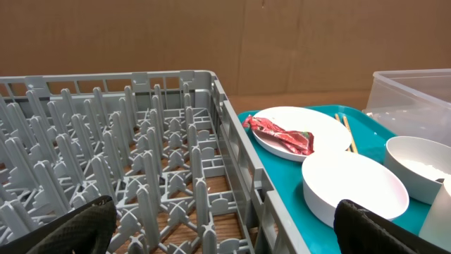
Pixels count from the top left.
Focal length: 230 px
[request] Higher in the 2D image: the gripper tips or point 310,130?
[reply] Point 310,130.
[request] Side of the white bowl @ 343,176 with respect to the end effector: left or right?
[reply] Right.
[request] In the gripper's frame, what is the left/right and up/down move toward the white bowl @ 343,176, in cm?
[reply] 17.0 cm right / 13.5 cm down.
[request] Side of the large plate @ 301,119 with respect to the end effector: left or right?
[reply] Right.
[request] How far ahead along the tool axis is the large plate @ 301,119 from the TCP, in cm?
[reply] 38.2 cm.
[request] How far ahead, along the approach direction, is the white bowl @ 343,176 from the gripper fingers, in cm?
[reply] 19.5 cm.
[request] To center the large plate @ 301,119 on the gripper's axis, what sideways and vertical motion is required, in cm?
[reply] 16.2 cm right / 13.0 cm down.
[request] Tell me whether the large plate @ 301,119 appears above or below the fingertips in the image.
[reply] Above.
